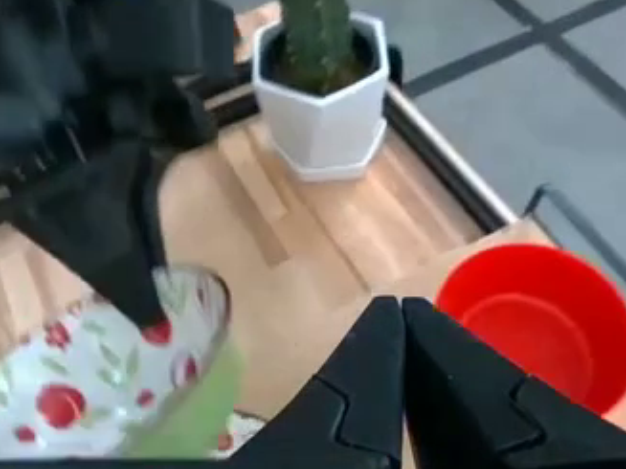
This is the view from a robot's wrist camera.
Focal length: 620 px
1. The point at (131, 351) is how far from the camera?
11.0 inches
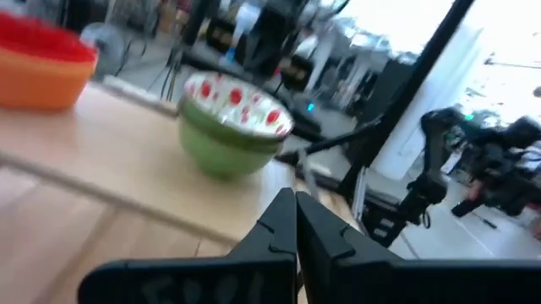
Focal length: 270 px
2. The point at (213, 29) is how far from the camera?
18.4 inches
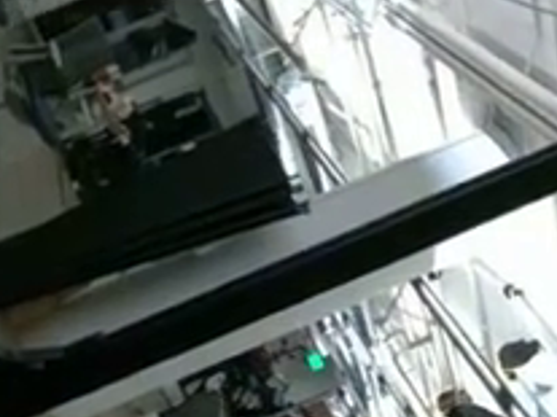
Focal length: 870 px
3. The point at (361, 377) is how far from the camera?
201.9 inches
